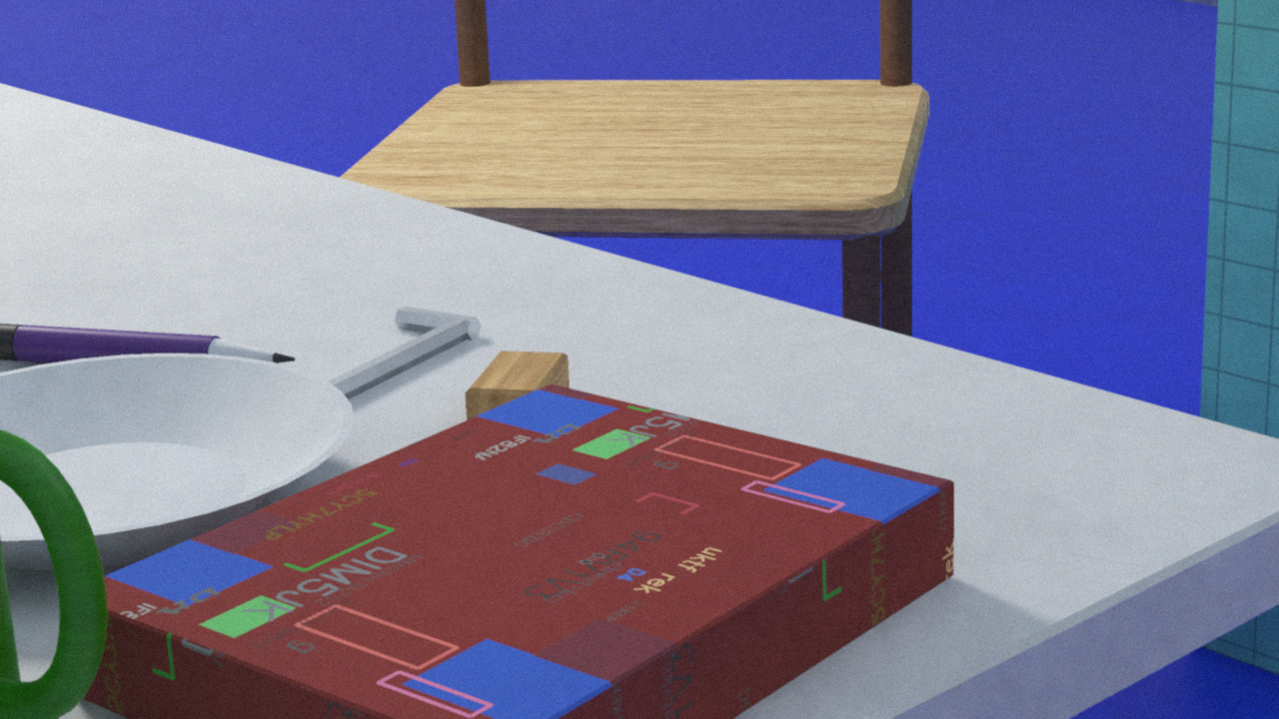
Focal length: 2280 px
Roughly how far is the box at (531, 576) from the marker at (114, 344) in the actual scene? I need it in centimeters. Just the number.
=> 29.5
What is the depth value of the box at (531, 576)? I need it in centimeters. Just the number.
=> 55.0
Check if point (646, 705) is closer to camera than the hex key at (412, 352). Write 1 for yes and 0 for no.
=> 1
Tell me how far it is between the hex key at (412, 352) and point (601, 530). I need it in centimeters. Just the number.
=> 22.7
